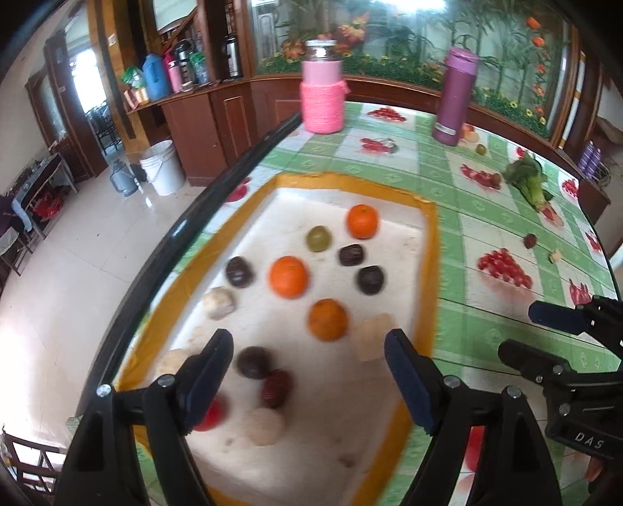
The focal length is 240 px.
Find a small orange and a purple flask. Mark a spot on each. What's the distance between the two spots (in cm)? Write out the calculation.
Small orange: at (288, 278), depth ≈ 18.5 cm
Purple flask: at (448, 111), depth ≈ 33.1 cm
Difference in the image plane ≈ 42.6 cm
Depth difference = 33.1 - 18.5 = 14.6 cm
Distance = √(difference in the image plane² + depth difference²) = √(42.6² + 14.6²) = 45.0 cm
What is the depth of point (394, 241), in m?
0.234
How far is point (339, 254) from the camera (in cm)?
21.5
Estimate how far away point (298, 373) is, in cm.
16.5
